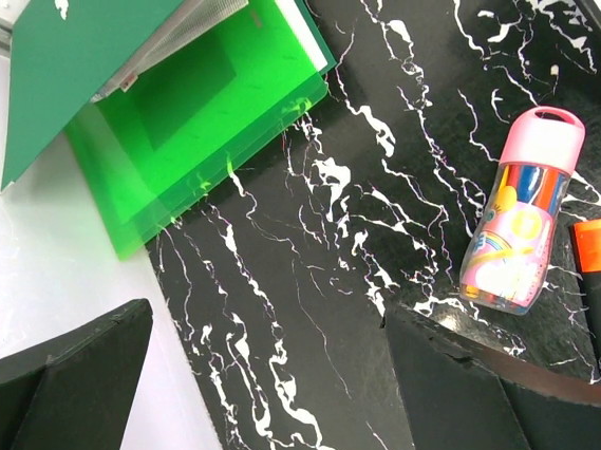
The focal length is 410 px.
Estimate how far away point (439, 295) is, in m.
0.318
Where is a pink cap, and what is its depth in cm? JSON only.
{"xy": [540, 142], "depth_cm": 25.6}
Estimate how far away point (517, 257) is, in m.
0.256
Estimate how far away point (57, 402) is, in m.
0.086
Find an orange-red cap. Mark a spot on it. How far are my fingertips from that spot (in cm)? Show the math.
Where the fingertips would meet: at (267, 311), depth ≈ 14.9 cm
Orange-red cap: at (592, 235), depth ≈ 25.8 cm
Ahead = object depth - fingertip depth = 25.8 - 14.9 = 10.9 cm
Right of the fingertips ≈ 20.4 cm
Down from the fingertips ≈ -3.4 cm
Total distance = √(ahead² + right² + down²) = √(10.9² + 20.4² + (-3.4)²) = 23.4 cm
